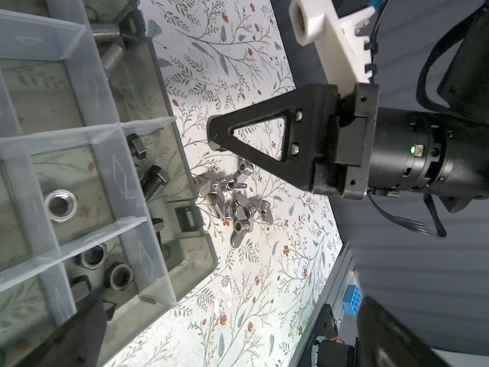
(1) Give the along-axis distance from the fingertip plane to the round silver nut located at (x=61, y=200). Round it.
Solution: 12 cm
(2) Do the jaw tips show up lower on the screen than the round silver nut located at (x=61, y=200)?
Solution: Yes
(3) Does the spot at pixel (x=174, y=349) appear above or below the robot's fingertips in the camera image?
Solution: Below
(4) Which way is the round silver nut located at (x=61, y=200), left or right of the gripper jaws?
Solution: Left
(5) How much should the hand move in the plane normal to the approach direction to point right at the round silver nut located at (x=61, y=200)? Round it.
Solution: Left: 14 cm, down: 3 cm
